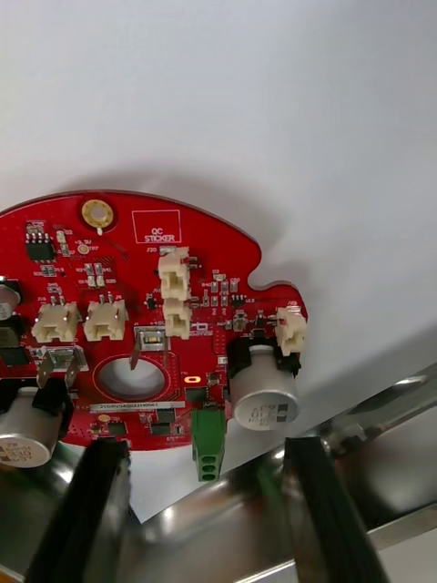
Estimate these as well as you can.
Operator: Let me know whether the silver capacitor located at (259, 395) exceeds 2.6 cm in width. Return a boolean.
Robot: False
Operator: What is the distance between the camera and the silver capacitor located at (259, 395) in centimeters? No need to be exact. Number only.
Robot: 8
Operator: How far apart, point to point, are the silver capacitor located at (259, 395) and the circuit board located at (117, 253) in centimeters? No need to be exact. Number only.
Robot: 4
